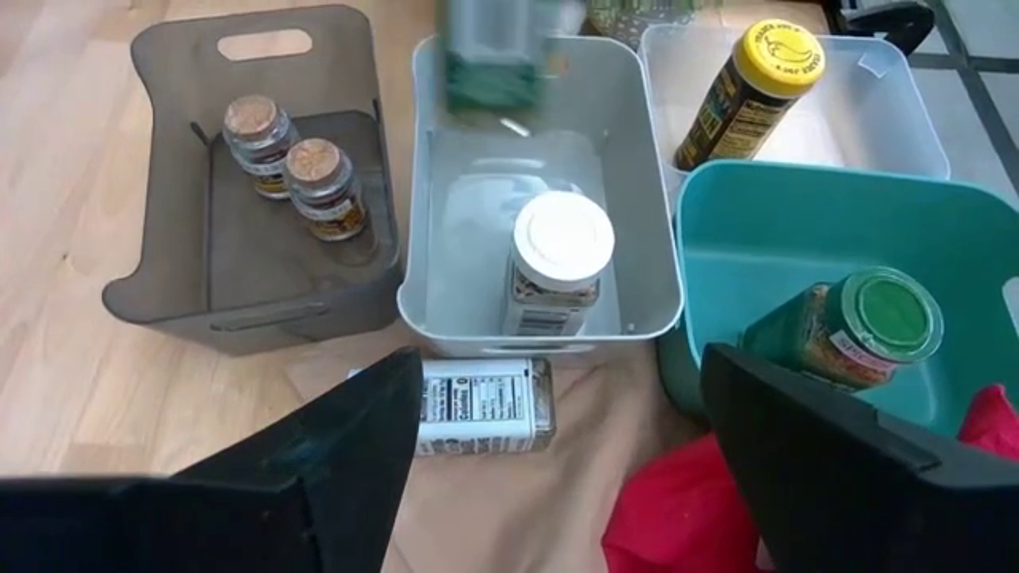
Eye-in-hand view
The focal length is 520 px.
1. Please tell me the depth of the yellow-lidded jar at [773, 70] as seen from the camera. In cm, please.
Roughly 28.3 cm.
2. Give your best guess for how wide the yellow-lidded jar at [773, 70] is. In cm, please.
Roughly 4.7 cm.
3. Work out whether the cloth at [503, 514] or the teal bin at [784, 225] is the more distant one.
The farther one is the teal bin.
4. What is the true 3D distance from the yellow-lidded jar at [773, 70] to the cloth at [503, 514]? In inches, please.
It's about 11.2 in.
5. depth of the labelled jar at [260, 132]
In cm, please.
Somewhere near 30.0 cm.
